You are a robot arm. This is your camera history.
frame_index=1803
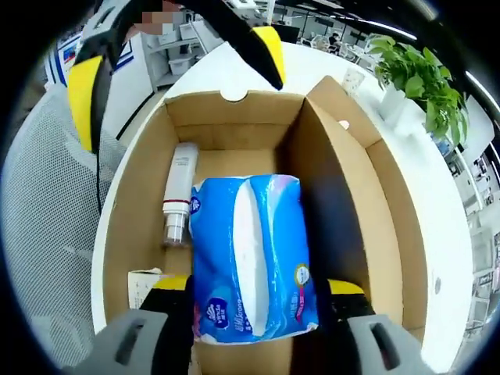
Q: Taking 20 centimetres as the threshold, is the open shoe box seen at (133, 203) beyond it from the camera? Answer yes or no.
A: no
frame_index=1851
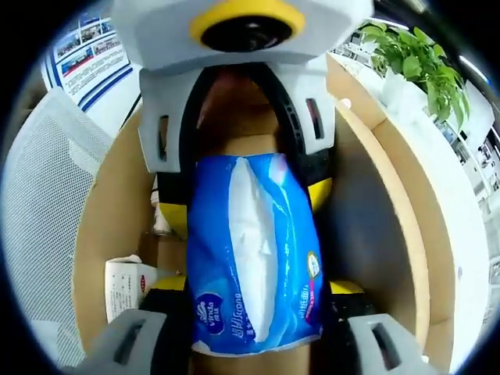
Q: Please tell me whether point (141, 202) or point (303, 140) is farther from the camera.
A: point (141, 202)
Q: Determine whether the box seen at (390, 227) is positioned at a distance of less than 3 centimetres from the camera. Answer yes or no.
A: no
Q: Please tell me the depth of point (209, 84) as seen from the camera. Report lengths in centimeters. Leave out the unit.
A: 7.5
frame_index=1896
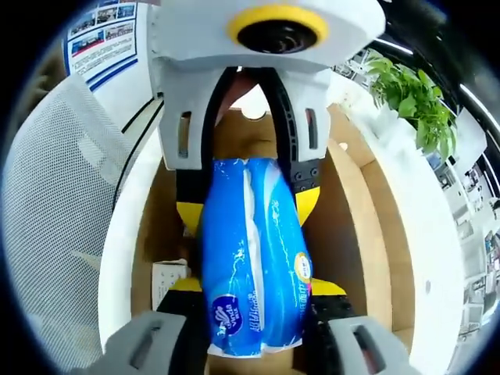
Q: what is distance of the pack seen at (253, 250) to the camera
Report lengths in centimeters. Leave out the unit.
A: 8.3
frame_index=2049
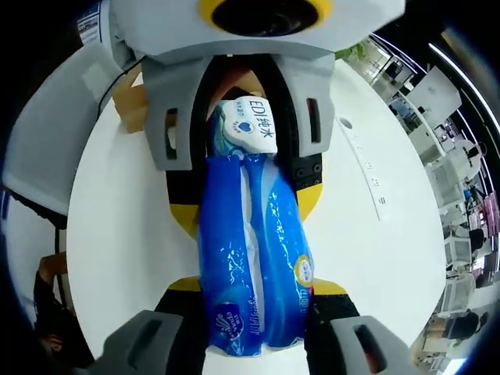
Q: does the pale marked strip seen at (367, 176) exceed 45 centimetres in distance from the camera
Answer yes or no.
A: no
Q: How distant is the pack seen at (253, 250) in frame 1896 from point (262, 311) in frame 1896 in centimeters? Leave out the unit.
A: 3.2
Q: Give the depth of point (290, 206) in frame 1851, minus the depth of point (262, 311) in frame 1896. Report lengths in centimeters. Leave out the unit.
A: 3.1
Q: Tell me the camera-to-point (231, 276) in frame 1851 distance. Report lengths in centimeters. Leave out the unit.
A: 7.3
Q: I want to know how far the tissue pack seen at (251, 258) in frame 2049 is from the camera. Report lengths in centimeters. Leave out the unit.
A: 7.9
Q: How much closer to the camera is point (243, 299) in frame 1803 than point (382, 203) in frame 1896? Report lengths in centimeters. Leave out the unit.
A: 12.5
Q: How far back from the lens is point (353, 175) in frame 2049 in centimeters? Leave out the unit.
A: 27.9
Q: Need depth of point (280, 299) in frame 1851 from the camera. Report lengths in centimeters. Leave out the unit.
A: 6.9
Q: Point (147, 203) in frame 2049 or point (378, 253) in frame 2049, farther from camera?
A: point (378, 253) in frame 2049
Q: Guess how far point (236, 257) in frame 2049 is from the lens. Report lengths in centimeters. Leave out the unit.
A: 7.7
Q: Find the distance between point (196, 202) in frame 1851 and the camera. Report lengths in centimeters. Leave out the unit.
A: 10.1
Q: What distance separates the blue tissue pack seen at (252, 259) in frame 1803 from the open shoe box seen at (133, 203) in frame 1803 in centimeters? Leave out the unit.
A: 9.8
